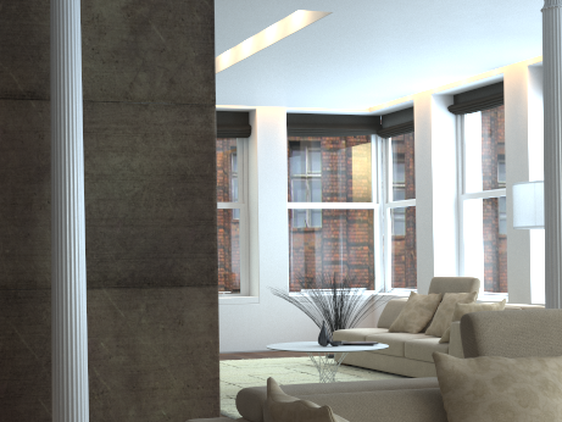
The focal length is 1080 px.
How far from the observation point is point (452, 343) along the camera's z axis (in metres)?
9.30

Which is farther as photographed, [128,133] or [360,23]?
[360,23]

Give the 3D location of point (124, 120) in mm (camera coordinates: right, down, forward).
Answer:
(-848, -493, 5840)

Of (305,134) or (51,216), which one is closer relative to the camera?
(51,216)

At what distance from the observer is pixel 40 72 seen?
568 cm

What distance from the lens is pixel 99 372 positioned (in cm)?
572

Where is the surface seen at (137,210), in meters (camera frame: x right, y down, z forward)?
(-0.78, 0.00, 5.84)

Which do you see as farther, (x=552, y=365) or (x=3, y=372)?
(x=3, y=372)

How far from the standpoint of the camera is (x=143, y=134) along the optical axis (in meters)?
5.88

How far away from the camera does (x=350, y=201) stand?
14252 millimetres

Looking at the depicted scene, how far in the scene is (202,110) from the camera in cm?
601

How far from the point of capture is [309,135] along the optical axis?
45.7 feet

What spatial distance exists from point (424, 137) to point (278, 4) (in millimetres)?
5092

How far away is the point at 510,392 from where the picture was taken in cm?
363

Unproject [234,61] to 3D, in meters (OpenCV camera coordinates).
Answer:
(-0.44, -1.42, 10.31)

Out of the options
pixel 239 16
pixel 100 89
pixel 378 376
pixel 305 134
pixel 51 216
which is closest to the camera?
pixel 51 216

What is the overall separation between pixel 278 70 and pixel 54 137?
550 cm

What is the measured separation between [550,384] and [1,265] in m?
3.00

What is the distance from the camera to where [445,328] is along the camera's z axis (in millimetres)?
10149

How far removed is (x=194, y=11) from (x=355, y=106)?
7.57 meters

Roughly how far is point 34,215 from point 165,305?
2.84 ft

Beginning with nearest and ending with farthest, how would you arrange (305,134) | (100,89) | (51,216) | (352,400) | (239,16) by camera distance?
1. (352,400)
2. (51,216)
3. (100,89)
4. (239,16)
5. (305,134)

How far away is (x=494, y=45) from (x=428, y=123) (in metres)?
2.89
